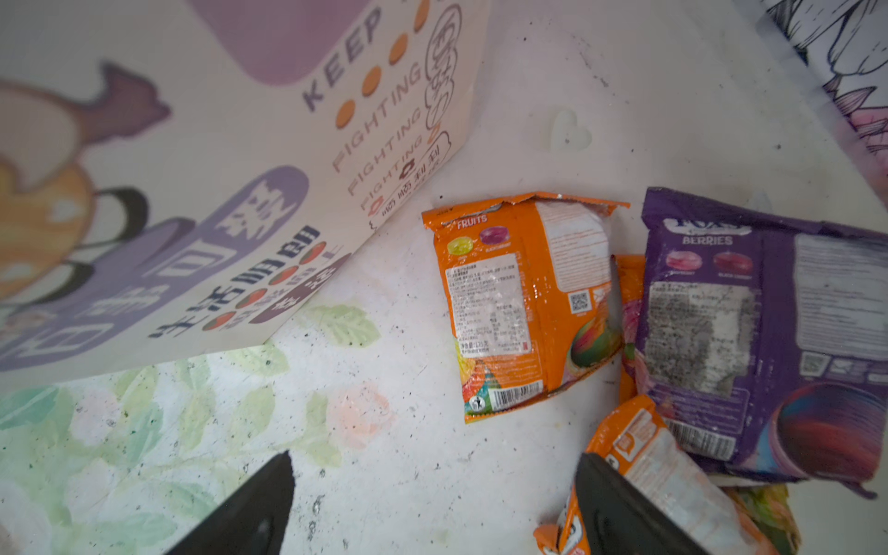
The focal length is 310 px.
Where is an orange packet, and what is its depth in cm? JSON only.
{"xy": [522, 251], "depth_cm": 19.3}
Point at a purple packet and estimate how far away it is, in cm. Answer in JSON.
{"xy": [763, 340], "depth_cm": 17.0}
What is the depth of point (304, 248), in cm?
13.6
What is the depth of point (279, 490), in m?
0.082
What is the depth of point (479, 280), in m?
0.202
